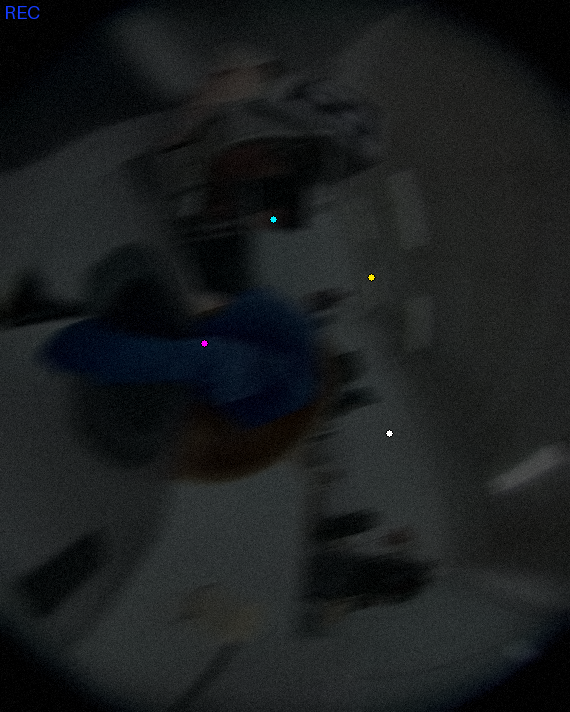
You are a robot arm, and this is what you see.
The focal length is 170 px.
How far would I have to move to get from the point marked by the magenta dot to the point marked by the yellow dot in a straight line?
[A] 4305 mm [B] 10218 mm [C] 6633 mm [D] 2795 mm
C

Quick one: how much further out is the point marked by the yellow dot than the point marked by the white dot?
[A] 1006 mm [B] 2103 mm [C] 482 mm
B

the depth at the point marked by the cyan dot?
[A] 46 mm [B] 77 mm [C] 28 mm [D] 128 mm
B

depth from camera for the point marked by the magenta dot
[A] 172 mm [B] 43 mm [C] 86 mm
C

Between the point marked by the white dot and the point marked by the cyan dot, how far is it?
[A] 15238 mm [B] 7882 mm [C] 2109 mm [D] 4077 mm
D

